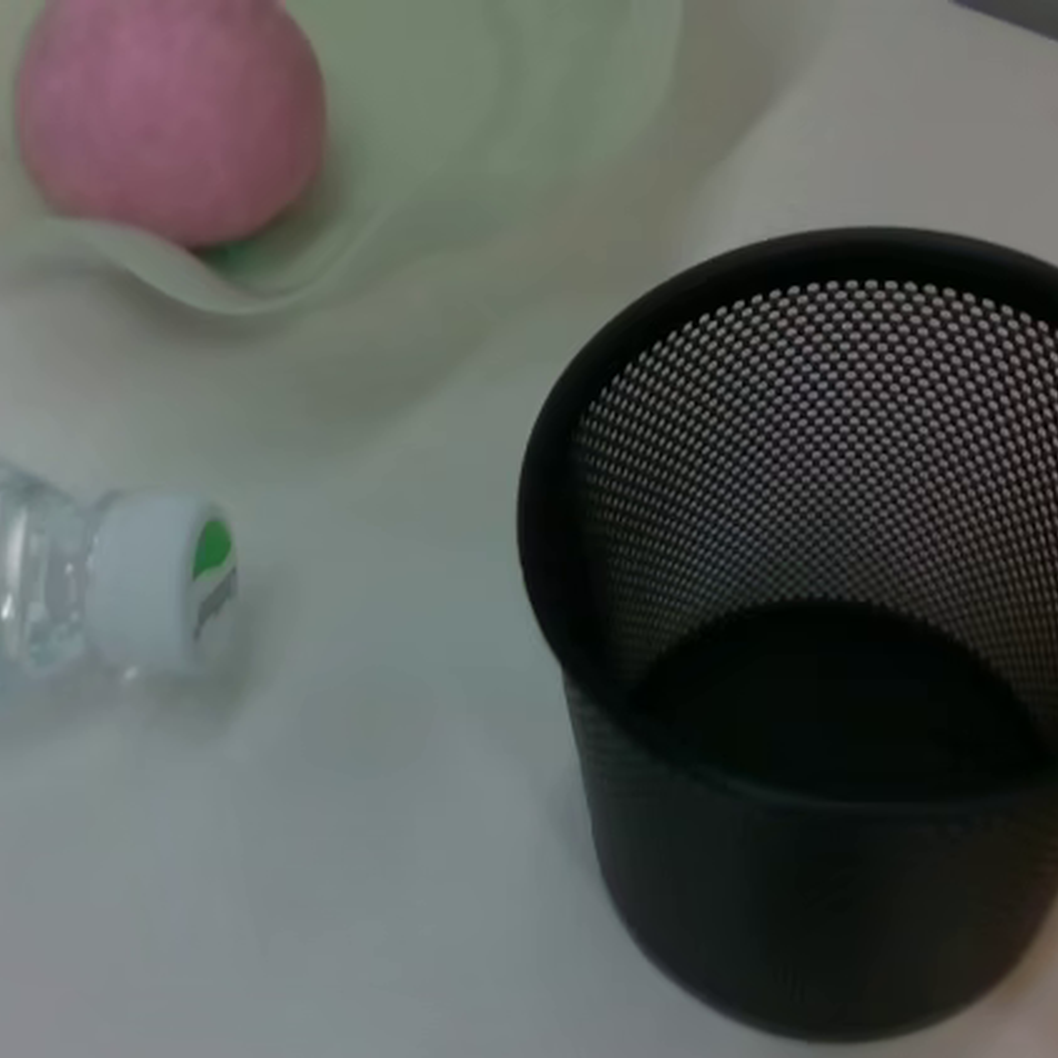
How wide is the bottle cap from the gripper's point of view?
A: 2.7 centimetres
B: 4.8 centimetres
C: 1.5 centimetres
A

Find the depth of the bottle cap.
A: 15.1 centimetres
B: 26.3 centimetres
B

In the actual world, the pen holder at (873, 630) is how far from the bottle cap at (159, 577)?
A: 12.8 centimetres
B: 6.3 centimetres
A

